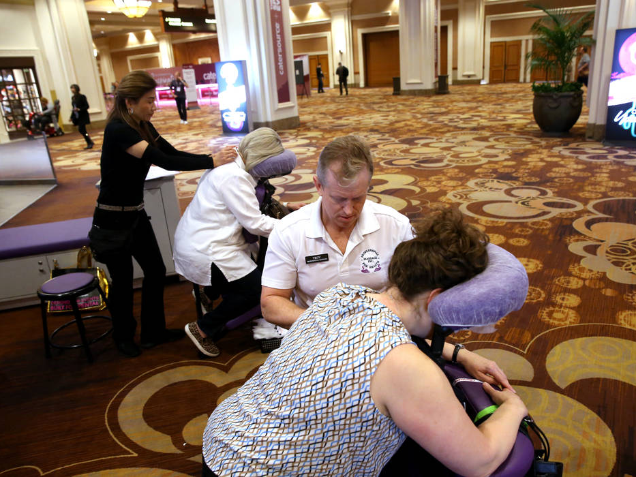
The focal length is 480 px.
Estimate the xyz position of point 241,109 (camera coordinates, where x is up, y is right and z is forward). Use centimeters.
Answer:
(262, -154, 978)

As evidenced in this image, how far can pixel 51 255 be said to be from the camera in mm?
3375

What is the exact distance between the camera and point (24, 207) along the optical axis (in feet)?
20.2

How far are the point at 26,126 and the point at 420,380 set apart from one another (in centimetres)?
1453

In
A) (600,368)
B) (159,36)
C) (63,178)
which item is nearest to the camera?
(600,368)

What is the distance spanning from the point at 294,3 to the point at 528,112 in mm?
14761

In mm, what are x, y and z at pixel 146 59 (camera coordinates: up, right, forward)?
(10593, -10121, 28701)

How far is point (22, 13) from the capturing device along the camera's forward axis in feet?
41.5

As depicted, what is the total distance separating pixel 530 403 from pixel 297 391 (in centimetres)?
143

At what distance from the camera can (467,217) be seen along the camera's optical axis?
4187mm

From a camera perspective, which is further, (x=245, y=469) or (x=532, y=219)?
(x=532, y=219)

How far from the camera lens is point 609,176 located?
5272 mm

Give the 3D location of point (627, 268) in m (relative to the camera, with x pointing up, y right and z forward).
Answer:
(-0.20, 2.02, 3.09)

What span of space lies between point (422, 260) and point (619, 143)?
7242 millimetres

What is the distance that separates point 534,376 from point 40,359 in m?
2.64

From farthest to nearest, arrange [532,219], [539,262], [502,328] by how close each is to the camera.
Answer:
1. [532,219]
2. [539,262]
3. [502,328]

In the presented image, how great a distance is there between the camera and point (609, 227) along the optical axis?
3.78 m

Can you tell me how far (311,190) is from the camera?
5.43 metres

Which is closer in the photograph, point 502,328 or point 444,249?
point 444,249

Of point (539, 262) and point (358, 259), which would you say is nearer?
point (358, 259)

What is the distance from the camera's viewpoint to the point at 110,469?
1.93 meters

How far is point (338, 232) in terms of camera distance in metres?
1.79

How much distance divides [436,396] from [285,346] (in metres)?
0.40
